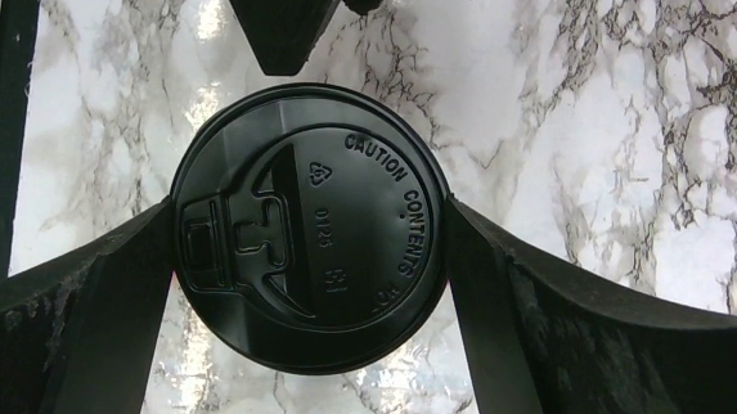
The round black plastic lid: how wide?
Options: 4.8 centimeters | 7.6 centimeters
7.6 centimeters
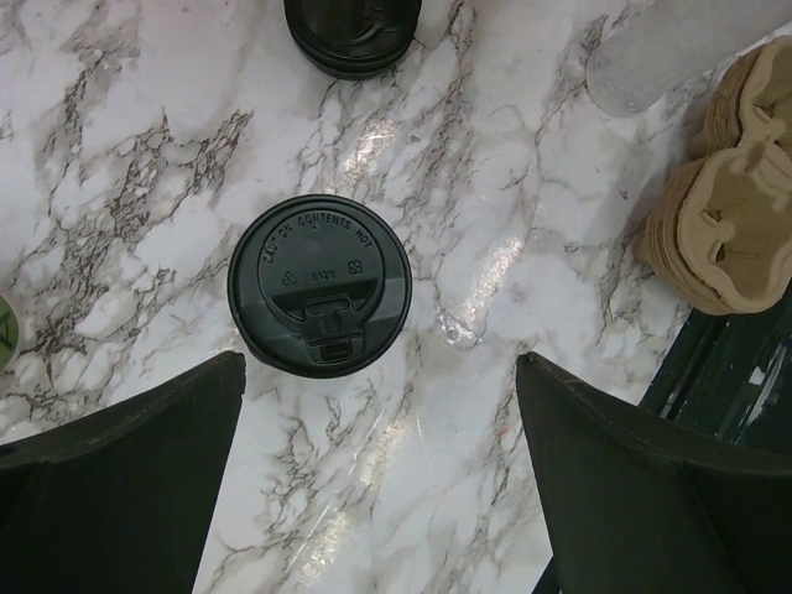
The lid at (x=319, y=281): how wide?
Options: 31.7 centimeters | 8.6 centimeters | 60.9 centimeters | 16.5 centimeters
8.6 centimeters
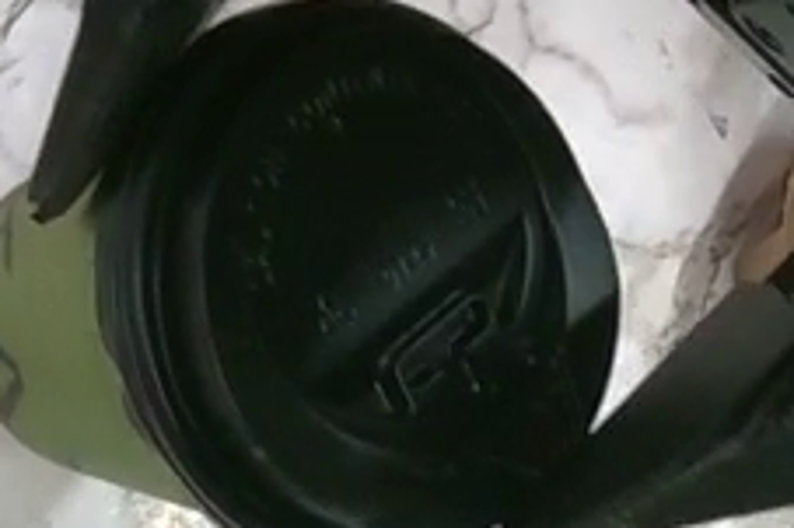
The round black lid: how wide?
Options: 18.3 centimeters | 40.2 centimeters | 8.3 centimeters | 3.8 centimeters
8.3 centimeters
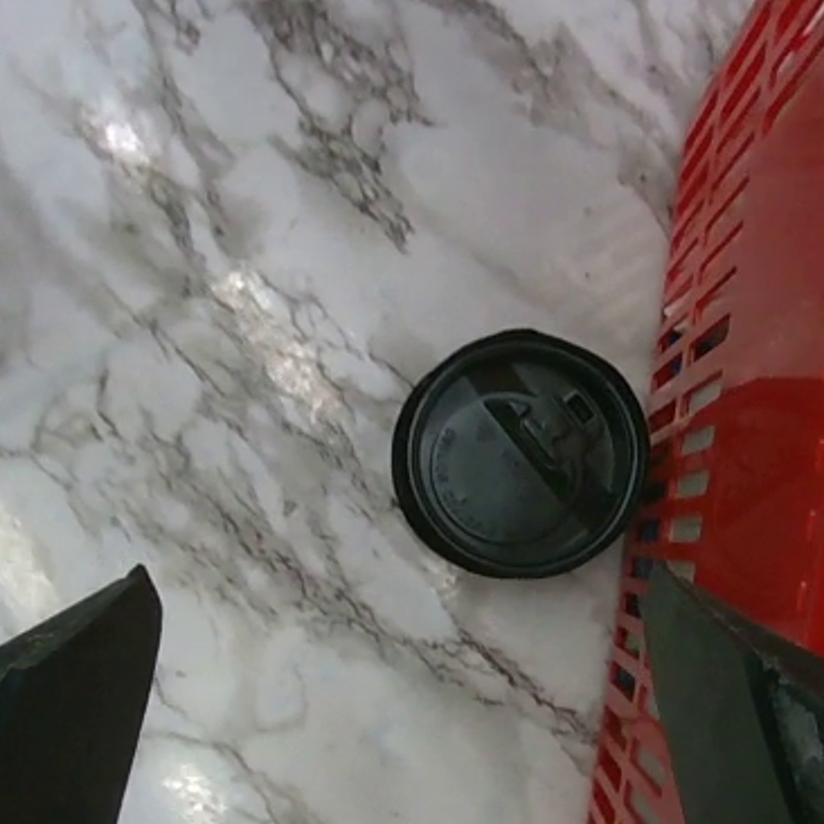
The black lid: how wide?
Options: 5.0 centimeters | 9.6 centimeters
9.6 centimeters
